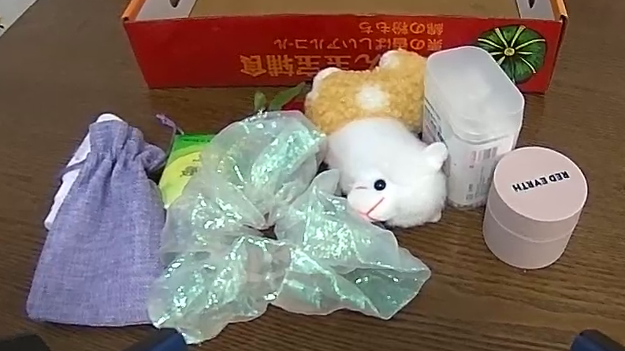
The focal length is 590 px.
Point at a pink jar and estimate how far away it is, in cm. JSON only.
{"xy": [535, 207], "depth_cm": 31.4}
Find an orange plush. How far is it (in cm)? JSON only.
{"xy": [370, 97], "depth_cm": 36.2}
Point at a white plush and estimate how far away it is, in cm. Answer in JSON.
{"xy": [393, 179], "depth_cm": 33.5}
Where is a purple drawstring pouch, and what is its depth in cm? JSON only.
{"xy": [98, 227], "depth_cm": 34.0}
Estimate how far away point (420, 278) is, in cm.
32.5
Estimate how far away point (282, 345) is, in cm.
31.8
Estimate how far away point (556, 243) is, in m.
0.328
